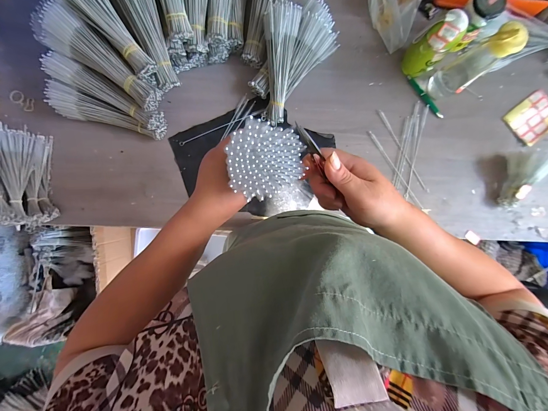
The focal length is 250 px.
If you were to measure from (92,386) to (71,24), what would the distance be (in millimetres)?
615

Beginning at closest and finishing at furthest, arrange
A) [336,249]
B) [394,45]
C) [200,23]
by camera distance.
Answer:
[336,249], [200,23], [394,45]

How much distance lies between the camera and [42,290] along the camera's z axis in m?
0.889

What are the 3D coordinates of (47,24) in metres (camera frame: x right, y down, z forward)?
(-0.431, -0.345, 0.473)

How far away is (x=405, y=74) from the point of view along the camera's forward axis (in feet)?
2.040

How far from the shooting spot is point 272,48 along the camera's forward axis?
0.542 meters

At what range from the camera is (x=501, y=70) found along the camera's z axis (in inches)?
24.23

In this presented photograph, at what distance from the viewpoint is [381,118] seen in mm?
625

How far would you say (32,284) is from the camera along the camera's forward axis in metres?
0.907

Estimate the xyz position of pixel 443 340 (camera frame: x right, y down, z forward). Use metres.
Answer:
(0.101, 0.081, 0.148)

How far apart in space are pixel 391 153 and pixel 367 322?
22.26 inches

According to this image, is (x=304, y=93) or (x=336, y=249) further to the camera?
(x=304, y=93)

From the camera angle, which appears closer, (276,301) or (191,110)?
(276,301)

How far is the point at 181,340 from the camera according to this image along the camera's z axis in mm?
187

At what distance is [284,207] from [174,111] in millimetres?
372

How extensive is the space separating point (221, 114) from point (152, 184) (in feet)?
0.820

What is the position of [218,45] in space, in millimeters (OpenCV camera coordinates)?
(-128, -367, 570)

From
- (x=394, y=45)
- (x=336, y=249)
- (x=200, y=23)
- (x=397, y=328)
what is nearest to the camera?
(x=397, y=328)

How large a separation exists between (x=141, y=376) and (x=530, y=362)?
25.5 centimetres

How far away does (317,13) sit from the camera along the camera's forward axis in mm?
548

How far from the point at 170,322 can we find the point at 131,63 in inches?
20.73

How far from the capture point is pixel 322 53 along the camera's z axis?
1.910 ft
